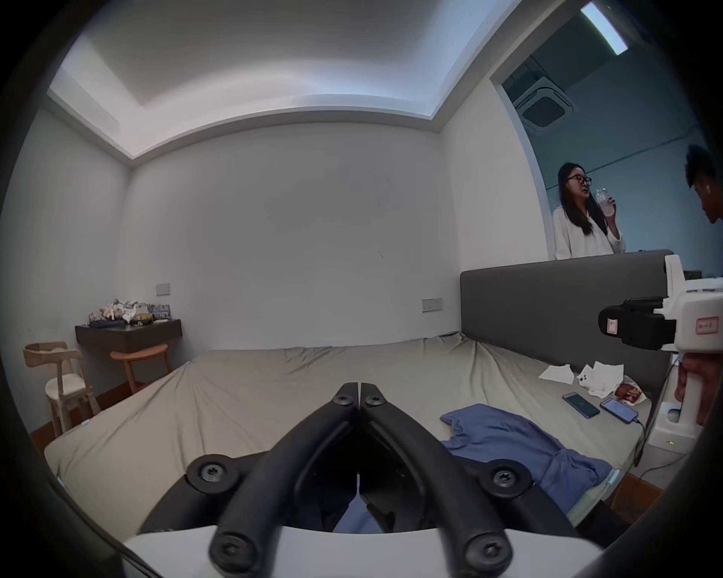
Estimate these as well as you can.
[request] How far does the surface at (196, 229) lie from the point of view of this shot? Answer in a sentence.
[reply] From where the picture was taken, the surface at (196, 229) is about 1.309 meters away.
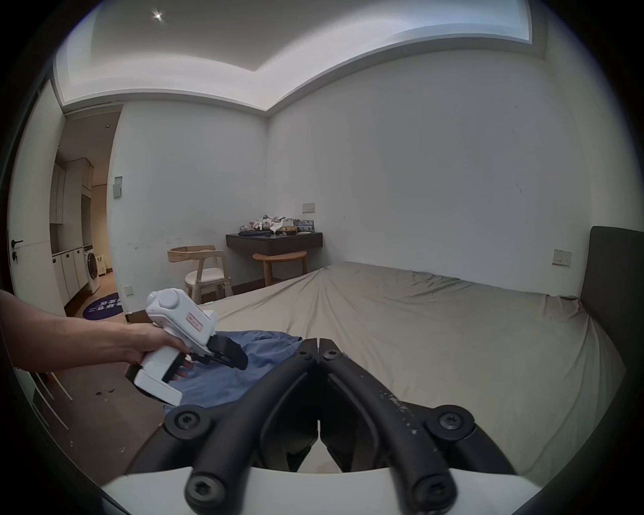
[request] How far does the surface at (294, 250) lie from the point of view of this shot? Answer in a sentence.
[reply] From where the picture was taken, the surface at (294, 250) is about 1.591 meters away.
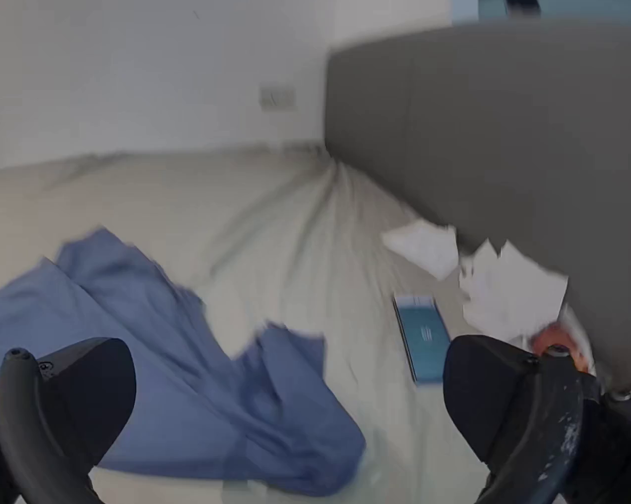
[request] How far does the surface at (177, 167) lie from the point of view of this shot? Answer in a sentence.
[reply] From where the picture was taken, the surface at (177, 167) is about 1.082 meters away.
